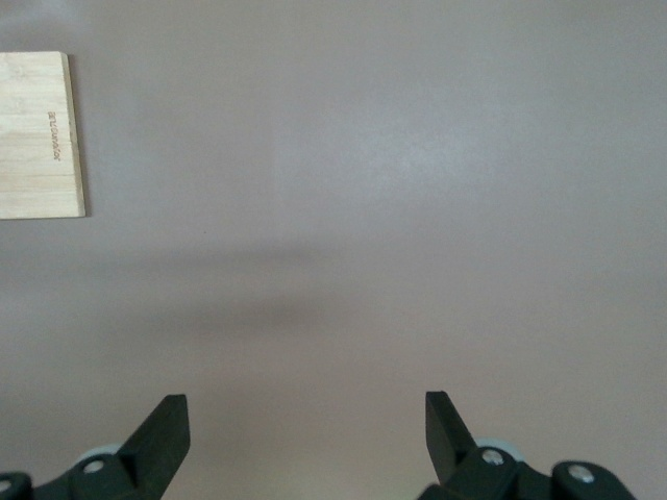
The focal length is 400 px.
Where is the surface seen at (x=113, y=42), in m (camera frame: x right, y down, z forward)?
(-0.328, -0.308, 0.587)

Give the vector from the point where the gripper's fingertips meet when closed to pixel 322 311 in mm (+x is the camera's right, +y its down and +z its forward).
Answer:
(-11, 36, 474)

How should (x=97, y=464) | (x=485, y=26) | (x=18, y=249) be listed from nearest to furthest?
(x=97, y=464) → (x=485, y=26) → (x=18, y=249)

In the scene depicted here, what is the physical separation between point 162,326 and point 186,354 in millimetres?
60

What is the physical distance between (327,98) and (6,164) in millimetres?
487

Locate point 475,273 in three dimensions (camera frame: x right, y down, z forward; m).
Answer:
(0.216, 0.034, 0.623)

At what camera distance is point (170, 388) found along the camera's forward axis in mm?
662

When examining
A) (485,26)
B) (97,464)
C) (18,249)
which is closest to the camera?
(97,464)

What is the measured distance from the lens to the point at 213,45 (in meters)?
0.58

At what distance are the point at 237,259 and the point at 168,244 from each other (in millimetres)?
111

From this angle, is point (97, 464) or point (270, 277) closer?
point (97, 464)

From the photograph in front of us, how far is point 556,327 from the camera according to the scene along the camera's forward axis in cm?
63.2

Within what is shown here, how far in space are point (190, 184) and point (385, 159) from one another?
0.30 meters

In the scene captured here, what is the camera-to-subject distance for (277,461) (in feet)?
2.22

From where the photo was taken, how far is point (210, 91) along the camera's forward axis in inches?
23.40

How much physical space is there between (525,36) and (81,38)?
2.118 ft

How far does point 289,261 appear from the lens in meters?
0.63

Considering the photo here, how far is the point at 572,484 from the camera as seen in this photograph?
9.2cm

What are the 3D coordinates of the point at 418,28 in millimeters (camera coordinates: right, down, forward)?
(118, -320, 574)

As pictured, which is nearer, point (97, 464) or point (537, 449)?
point (97, 464)

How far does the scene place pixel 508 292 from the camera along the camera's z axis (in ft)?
2.05

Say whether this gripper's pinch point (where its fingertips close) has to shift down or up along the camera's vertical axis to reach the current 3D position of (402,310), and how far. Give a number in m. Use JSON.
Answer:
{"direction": "down", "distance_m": 0.033}

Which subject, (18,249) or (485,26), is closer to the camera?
(485,26)

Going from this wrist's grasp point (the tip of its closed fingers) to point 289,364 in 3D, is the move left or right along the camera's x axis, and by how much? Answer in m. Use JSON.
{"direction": "left", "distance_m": 0.065}

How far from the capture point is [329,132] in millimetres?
599

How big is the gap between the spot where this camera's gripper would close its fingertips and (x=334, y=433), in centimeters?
55.8

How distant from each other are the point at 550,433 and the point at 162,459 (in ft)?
2.33
